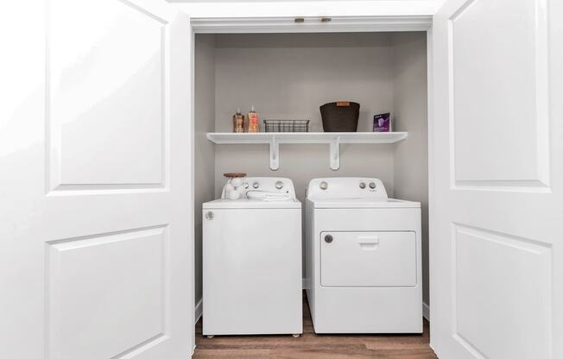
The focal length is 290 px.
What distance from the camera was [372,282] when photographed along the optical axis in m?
1.71

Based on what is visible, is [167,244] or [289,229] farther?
[289,229]

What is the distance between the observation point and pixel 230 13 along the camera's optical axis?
1.49 meters

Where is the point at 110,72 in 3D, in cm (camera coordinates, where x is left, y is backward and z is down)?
(67, -113, -42)

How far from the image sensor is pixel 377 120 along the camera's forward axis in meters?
2.30

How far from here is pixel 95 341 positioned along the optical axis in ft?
3.60

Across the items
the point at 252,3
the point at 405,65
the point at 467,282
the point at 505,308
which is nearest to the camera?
the point at 505,308

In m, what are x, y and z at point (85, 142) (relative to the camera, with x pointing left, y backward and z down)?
(0.73, -1.08, -0.14)

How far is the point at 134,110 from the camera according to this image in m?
1.21

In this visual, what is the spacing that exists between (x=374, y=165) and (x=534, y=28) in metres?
1.57

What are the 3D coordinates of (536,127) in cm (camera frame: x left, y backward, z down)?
(-78, -89, -16)

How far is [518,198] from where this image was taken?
3.10 feet

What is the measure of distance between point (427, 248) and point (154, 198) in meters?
1.73

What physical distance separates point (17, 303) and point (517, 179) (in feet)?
5.43

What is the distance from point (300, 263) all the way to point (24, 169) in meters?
1.32

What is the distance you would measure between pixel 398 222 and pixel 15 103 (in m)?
1.79

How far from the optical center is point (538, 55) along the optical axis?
88 centimetres

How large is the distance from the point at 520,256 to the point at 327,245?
0.93 metres

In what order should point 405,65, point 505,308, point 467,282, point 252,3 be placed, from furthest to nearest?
point 405,65, point 252,3, point 467,282, point 505,308

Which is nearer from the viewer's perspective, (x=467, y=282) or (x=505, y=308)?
(x=505, y=308)

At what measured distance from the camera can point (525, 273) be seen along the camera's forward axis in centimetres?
93

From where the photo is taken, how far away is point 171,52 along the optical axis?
52.6 inches

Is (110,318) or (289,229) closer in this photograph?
(110,318)
